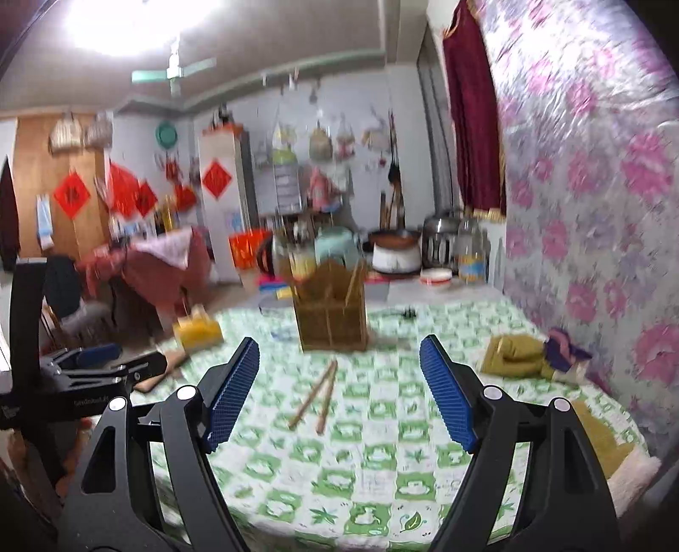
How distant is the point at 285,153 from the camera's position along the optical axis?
229.2 cm

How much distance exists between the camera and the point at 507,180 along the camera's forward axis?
0.671 meters

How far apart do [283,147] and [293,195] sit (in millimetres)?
668

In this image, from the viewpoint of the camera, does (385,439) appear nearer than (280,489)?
No

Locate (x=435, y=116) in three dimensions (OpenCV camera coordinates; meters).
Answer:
(0.932, -1.523, 2.107)

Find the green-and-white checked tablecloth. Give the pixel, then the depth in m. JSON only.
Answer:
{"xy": [381, 467], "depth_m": 0.245}

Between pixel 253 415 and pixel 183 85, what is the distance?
287.1 centimetres

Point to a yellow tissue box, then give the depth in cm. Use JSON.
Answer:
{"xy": [197, 331], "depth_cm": 57.7}

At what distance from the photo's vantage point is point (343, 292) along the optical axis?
0.581m

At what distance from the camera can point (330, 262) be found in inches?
22.74

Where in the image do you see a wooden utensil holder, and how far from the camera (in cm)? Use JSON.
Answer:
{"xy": [332, 316], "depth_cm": 54.1}

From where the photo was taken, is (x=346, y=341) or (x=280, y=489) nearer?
(x=280, y=489)

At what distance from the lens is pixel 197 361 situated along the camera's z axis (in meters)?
0.527

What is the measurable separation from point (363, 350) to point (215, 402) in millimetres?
501

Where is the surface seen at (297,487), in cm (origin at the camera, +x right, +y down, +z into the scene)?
(-4.9, 24.7, 22.1)

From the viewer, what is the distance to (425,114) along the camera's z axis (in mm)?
2093

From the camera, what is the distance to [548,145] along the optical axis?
1.400 ft

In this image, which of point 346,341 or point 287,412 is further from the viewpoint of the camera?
point 346,341

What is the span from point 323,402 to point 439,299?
57.6cm

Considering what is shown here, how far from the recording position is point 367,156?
8.178 feet
